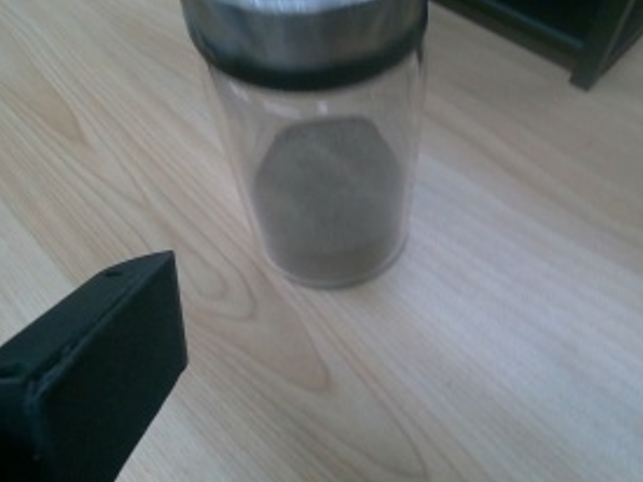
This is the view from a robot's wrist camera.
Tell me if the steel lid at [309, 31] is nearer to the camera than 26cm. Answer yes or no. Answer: Yes.
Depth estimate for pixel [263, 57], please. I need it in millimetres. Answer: 118mm.
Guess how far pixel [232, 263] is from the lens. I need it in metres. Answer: 0.204m.
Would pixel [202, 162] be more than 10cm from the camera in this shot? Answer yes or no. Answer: Yes.
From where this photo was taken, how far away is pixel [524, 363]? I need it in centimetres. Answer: 17.1cm.
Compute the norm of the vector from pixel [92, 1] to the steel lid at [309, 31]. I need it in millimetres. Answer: 276mm.
